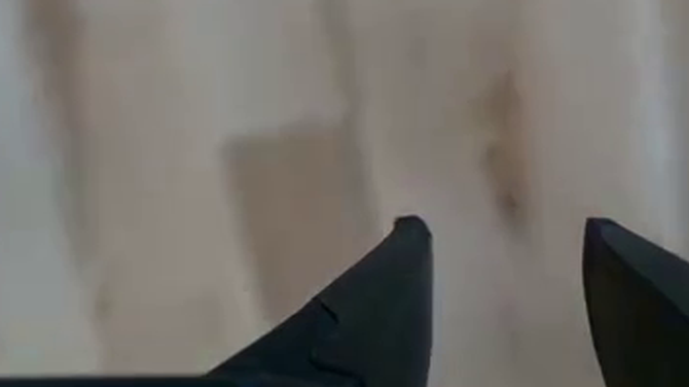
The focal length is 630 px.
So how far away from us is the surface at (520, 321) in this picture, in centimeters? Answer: 19.4 cm
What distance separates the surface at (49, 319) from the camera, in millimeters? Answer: 214 mm
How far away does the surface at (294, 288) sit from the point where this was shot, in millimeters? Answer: 201 mm
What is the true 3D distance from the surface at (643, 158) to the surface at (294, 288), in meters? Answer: 0.112 m
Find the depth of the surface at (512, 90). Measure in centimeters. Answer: 17.6 cm
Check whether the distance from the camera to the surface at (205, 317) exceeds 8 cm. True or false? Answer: true
